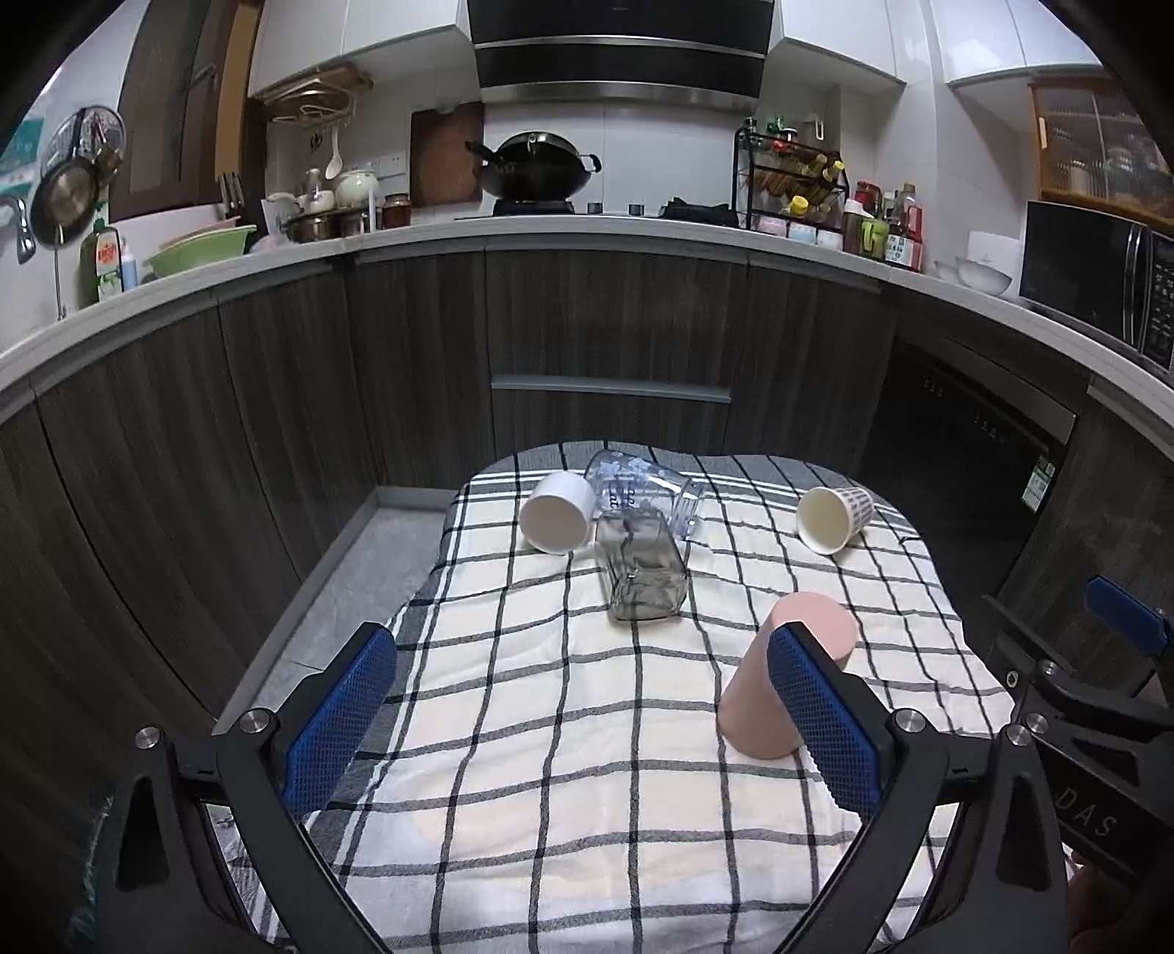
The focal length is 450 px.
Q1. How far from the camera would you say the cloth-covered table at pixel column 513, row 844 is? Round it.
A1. Approximately 0.21 m

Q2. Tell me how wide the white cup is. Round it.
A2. Approximately 0.07 m

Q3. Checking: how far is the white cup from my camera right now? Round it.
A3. Approximately 0.43 m

